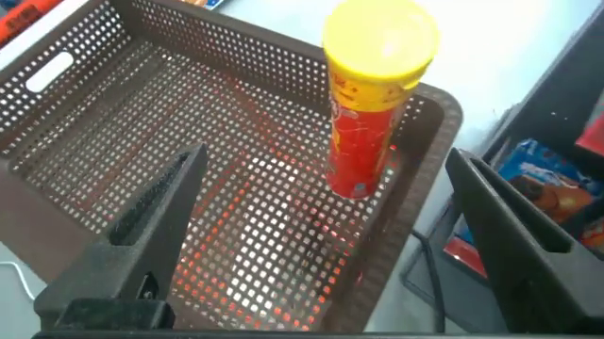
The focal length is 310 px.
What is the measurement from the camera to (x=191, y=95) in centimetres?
46.6

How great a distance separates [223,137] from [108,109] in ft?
0.64

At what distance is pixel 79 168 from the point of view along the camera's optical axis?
425 mm

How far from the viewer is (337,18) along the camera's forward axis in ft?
0.65

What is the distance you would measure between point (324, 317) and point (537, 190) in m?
0.49

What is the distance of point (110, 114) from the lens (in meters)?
0.46

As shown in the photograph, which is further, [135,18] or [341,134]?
[135,18]

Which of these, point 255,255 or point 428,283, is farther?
point 428,283

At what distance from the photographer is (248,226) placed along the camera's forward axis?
372mm

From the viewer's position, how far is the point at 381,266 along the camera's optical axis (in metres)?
0.27

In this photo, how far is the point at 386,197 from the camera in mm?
367

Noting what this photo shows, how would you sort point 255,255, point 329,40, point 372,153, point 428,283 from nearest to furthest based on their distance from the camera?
point 329,40
point 372,153
point 255,255
point 428,283

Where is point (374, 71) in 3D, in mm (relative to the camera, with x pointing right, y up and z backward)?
(41, 58, -180)

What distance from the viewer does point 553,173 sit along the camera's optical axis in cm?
55.6

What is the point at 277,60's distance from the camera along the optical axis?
15.94 inches

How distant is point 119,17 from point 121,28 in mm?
16

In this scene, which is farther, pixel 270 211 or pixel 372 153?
pixel 270 211

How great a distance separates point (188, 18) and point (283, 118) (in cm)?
18.9

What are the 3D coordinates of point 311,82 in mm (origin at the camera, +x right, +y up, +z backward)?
(11, 115, -398)

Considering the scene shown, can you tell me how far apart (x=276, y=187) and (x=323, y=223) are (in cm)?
7.3

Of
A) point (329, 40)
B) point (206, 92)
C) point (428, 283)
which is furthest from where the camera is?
point (428, 283)

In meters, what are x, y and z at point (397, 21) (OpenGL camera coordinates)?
(0.058, 0.093, -0.193)

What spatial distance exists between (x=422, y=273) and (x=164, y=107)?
0.81m
